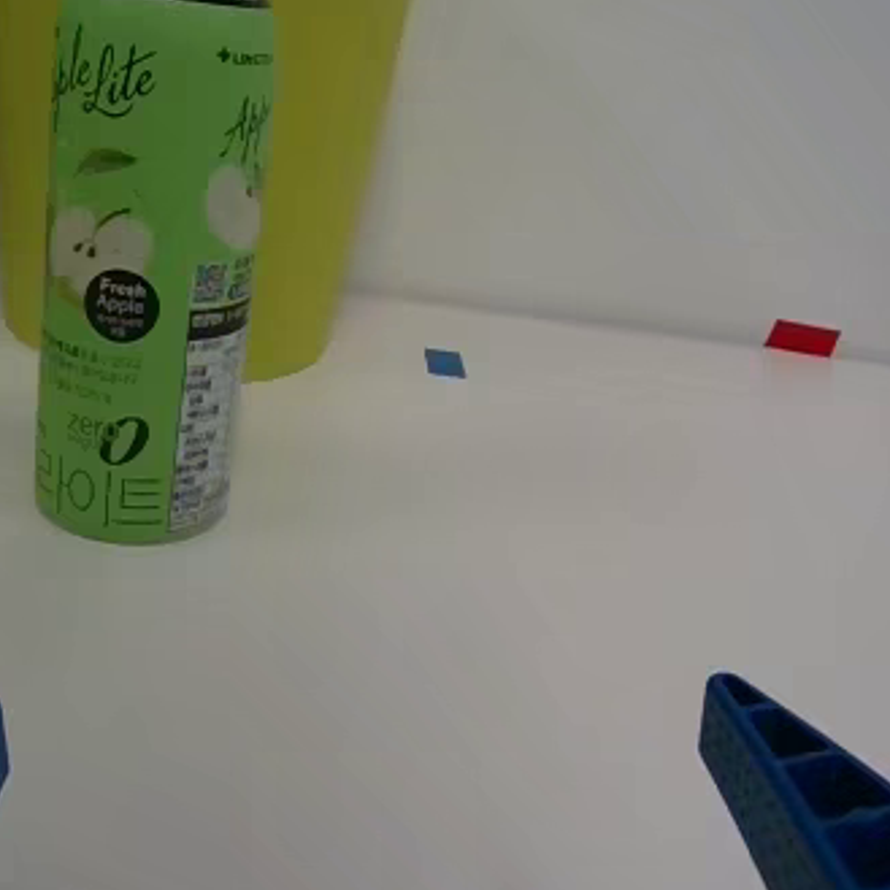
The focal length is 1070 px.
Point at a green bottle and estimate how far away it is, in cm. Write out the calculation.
Location: (163, 71)
Opposite edges: (49, 171), (262, 181)
Size in pixels = sqrt((262 - 49)^2 + (181 - 171)^2) = 213 px
Actual size: about 6.0 cm
Distance = focal length * actual size / size in pixels = 1070 * 6.0 / 213 = 30.1 cm
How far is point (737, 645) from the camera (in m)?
0.34
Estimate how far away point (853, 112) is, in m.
0.62
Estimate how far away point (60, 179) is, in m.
0.30
